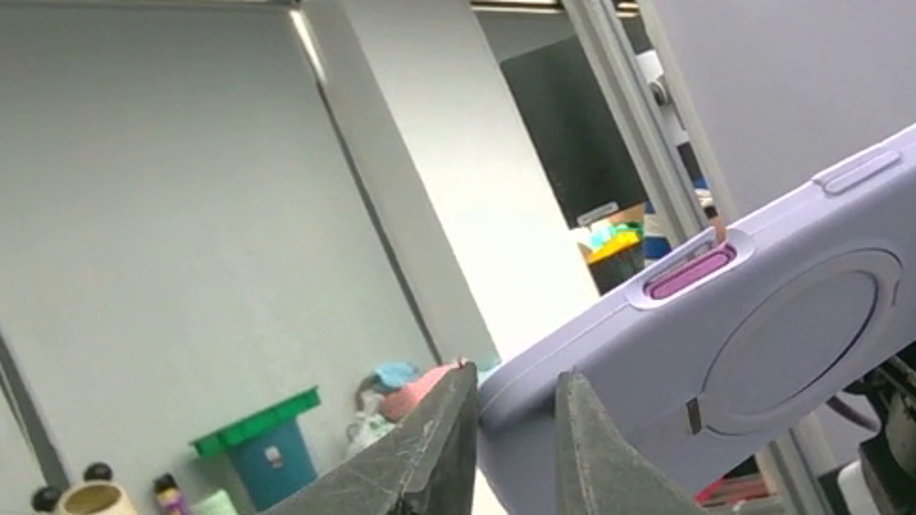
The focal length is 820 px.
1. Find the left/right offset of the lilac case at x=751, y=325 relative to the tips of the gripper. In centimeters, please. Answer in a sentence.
The side-to-side move that centers the gripper on the lilac case at x=751, y=325 is 4.8 cm to the right.
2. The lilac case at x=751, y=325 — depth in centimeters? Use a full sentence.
The camera's distance to the lilac case at x=751, y=325 comes out to 17.0 cm.
